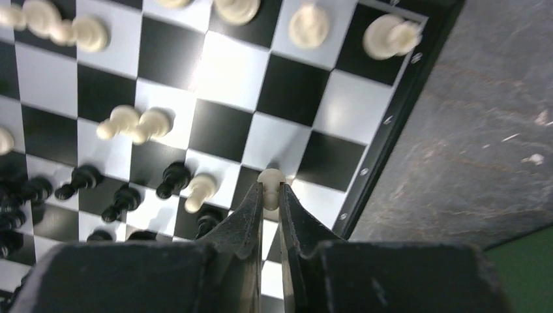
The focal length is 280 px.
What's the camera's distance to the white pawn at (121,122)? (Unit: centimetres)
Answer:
14.3 cm
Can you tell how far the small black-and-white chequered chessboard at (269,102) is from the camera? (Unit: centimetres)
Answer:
14.6 cm
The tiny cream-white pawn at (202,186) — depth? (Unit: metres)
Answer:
0.160 m
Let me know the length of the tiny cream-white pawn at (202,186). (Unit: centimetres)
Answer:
2.2 cm
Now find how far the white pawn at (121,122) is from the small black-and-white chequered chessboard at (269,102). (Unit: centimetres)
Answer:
7.6 cm
